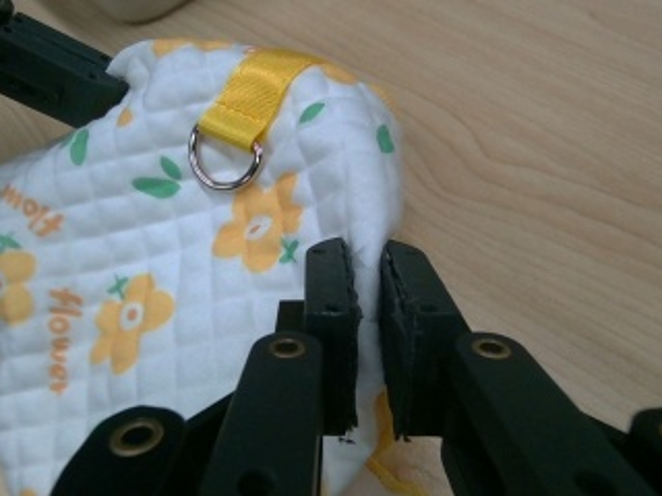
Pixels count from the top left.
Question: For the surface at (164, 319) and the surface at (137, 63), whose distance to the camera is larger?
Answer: The surface at (137, 63) is farther.

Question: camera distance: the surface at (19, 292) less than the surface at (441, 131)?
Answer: yes

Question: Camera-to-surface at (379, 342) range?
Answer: Depth: 9.2cm.

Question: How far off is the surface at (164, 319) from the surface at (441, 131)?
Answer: About 14.6cm, straight-line.

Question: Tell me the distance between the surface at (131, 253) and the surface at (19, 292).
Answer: Close to 3.3cm.

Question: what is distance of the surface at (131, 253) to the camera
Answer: I'd say 11.9cm.

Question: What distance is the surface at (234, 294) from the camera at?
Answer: Roughly 10.1cm from the viewpoint.

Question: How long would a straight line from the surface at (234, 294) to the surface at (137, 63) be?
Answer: Just about 8.6cm.

